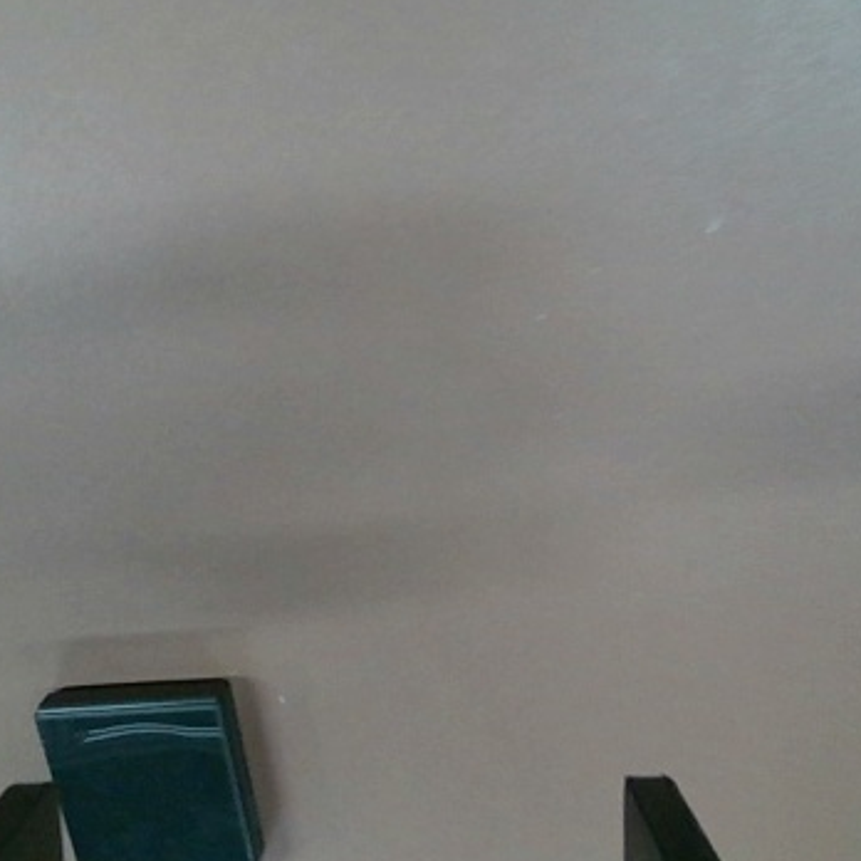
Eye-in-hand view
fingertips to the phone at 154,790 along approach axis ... 17.9 cm
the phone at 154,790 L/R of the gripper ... left
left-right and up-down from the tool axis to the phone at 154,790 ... 8.0 cm to the left, 8.7 cm down
